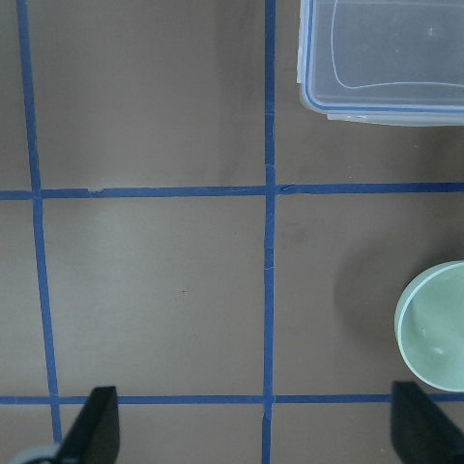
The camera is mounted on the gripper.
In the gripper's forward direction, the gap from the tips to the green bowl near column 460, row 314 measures 32.1 centimetres.
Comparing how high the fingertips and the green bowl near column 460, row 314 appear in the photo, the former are lower.
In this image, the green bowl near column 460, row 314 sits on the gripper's right.
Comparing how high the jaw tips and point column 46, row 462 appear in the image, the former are higher.
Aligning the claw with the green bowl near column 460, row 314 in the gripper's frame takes 25.0 centimetres to the right and 6.2 centimetres down.
